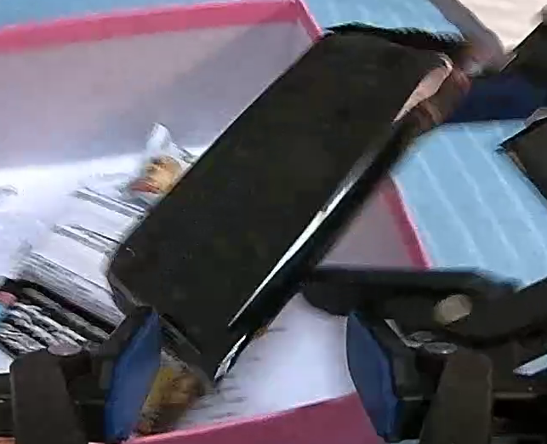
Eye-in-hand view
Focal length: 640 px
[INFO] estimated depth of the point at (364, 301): 0.160 m
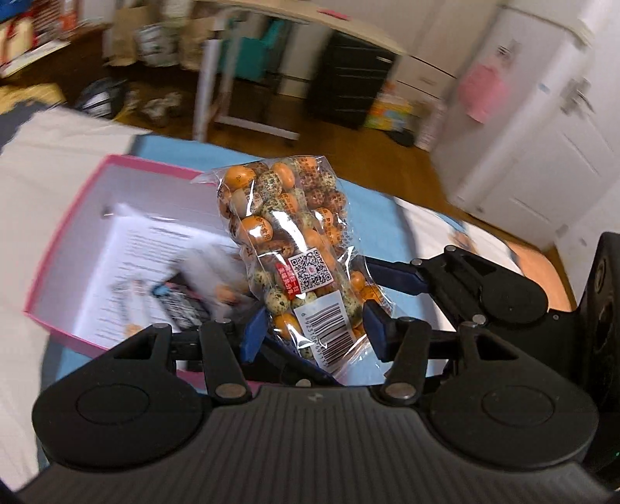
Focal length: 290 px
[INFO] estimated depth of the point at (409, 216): 0.553 m
